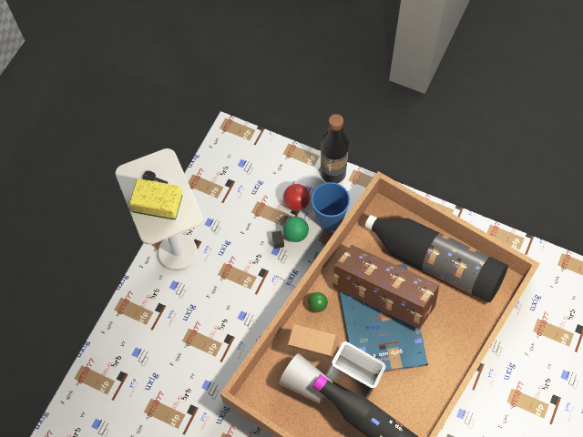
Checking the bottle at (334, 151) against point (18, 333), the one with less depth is the bottle at (334, 151).
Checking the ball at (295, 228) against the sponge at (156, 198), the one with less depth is the sponge.
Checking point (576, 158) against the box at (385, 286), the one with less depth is the box at (385, 286).
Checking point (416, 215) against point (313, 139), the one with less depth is point (416, 215).
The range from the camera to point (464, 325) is 1.90 meters.
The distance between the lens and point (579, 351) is 1.88 meters.
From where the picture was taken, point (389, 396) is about 1.84 meters away.
